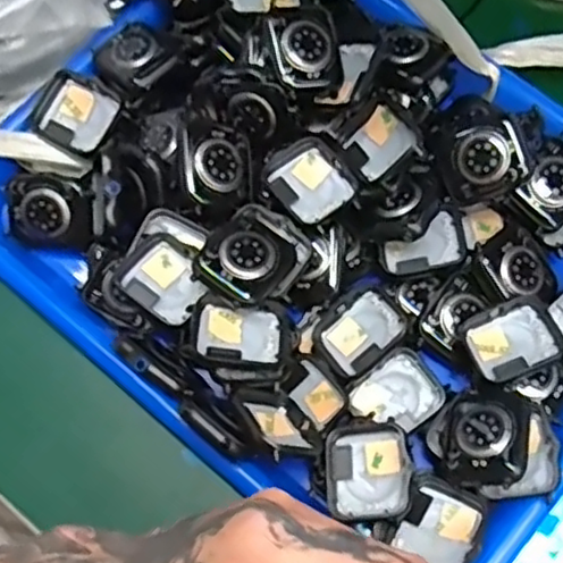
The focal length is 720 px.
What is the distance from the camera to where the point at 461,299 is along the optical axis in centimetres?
34.6

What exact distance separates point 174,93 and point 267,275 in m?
0.121

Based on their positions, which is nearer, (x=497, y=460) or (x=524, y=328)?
(x=497, y=460)

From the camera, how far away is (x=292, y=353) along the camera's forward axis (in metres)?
0.340

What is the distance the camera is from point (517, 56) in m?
0.395

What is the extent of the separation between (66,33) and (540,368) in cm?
29.4

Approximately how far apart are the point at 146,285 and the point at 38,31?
14.9 centimetres

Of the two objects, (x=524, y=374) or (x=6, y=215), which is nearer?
(x=524, y=374)

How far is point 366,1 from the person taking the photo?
39.8 centimetres

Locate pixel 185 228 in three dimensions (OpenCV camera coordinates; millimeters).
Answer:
(-47, -25, 372)

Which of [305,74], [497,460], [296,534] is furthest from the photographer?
[305,74]

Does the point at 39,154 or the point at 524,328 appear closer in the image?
the point at 524,328

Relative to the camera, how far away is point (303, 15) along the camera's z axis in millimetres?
375

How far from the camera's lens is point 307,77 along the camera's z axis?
37.2 cm

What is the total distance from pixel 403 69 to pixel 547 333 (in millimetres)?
152

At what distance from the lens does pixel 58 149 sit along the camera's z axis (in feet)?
1.302

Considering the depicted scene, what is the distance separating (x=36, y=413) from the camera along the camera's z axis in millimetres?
436

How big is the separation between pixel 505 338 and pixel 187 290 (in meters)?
0.154

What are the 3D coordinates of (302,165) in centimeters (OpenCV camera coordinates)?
(1.1, -5.7, 37.3)

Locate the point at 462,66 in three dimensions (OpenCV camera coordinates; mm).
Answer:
(94, -110, 382)

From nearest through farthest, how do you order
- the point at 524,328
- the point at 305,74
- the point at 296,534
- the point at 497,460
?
the point at 296,534 → the point at 497,460 → the point at 524,328 → the point at 305,74

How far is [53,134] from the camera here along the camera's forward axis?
0.399 metres

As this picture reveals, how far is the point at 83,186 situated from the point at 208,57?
9.5cm
